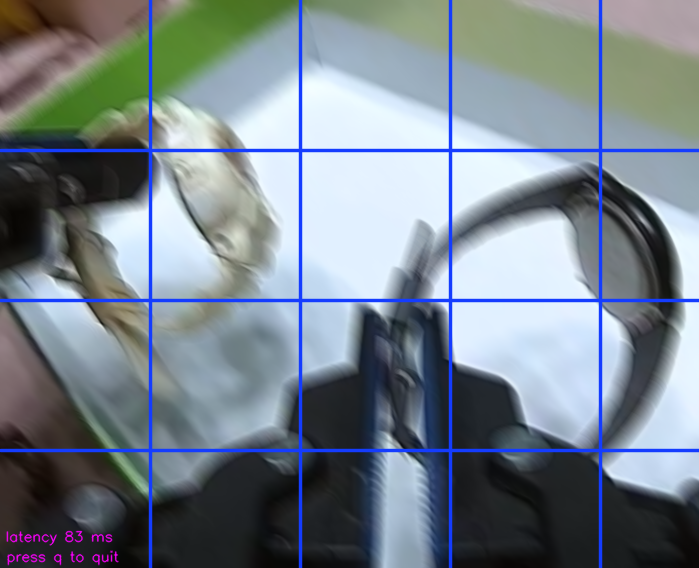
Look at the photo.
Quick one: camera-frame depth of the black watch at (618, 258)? 4.9 inches
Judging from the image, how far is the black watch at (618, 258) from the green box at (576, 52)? 4.8 inches
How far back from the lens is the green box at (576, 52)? 8.3 inches
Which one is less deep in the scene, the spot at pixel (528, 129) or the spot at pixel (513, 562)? The spot at pixel (513, 562)
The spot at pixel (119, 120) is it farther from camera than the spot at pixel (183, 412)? Nope
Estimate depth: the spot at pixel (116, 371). 9.3 inches
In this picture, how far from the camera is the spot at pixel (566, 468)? 2.9 inches
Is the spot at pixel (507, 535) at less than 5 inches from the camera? Yep
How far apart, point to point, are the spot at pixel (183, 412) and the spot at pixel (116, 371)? 1.4 inches
